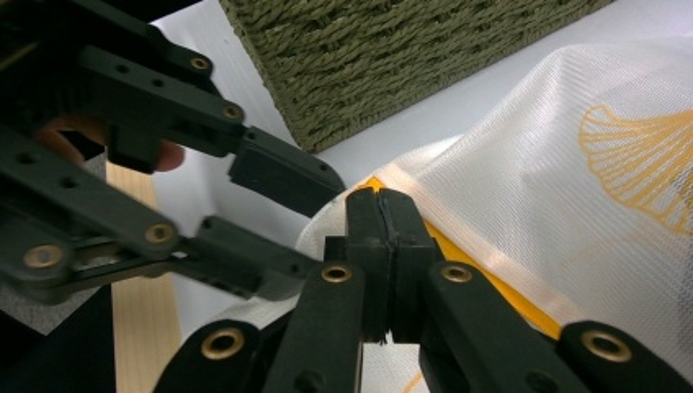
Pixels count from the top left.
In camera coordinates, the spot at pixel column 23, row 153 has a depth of 0.08 meters.
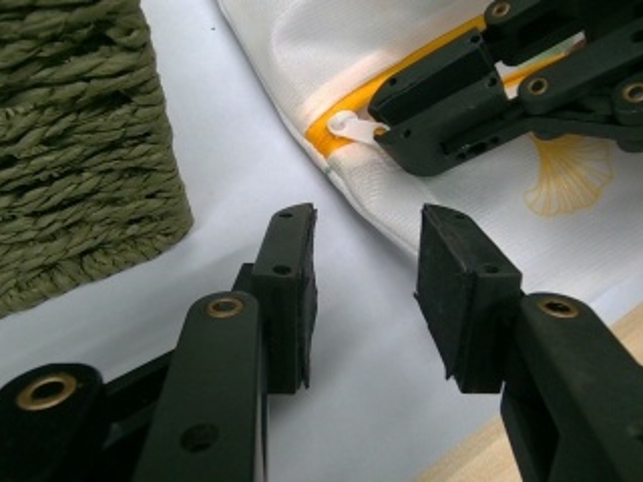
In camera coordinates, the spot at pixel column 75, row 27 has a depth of 0.07 meters.
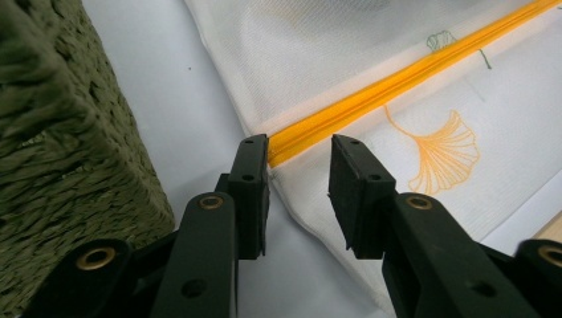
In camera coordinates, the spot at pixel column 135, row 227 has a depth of 0.10 meters.
